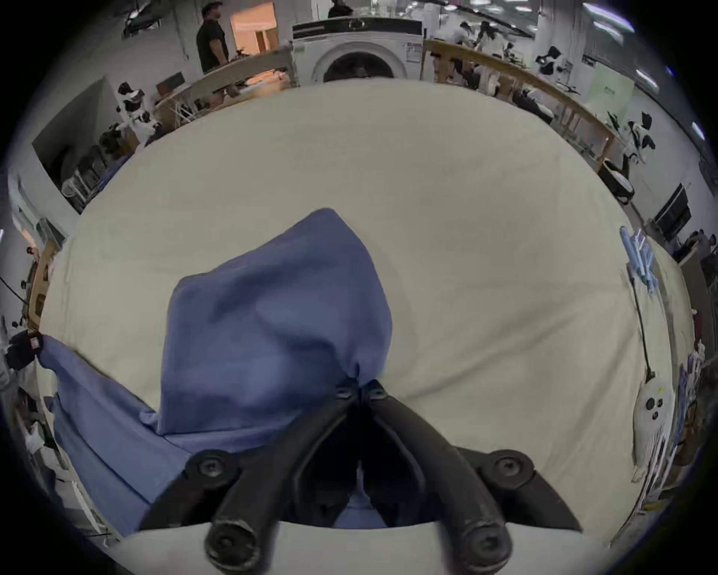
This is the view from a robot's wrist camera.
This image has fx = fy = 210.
Is the distance from the camera to pixel (219, 158) smaller than the distance from the camera to pixel (308, 182)? True or false?
=> false
Could you estimate how far pixel (175, 222) is from the camera in meters?
=> From the viewpoint of this photo, pixel (175, 222) is 0.203 metres away.
Distance from pixel (476, 121) to pixel (175, 222) in meters?
=> The estimated distance from pixel (476, 121) to pixel (175, 222) is 0.538 metres.
